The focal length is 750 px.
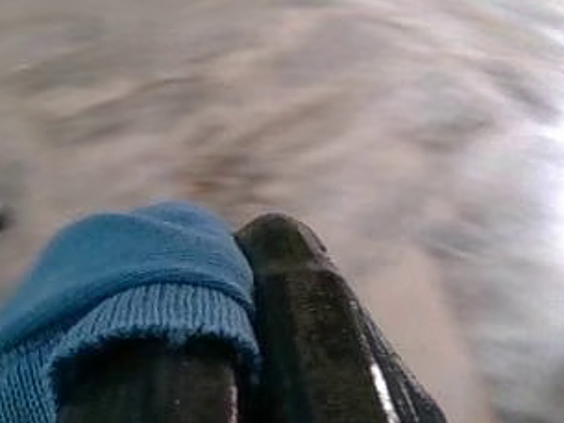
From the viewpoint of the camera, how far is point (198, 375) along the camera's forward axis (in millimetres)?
61

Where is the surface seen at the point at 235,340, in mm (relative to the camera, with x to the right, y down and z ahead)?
(-4, 11, 65)

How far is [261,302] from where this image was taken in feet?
0.24

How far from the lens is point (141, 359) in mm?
61

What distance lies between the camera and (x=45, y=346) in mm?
71

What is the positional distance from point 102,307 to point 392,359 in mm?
27

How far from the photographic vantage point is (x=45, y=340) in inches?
2.79

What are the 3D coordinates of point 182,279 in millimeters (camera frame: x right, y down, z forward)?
(-9, 6, 70)

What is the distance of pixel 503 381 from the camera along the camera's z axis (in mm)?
1026

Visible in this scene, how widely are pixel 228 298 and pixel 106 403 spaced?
0.02 m

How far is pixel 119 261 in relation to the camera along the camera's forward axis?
73mm

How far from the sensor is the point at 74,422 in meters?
0.06

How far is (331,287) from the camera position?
0.07 meters

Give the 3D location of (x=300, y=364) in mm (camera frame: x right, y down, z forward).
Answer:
(1, 13, 64)
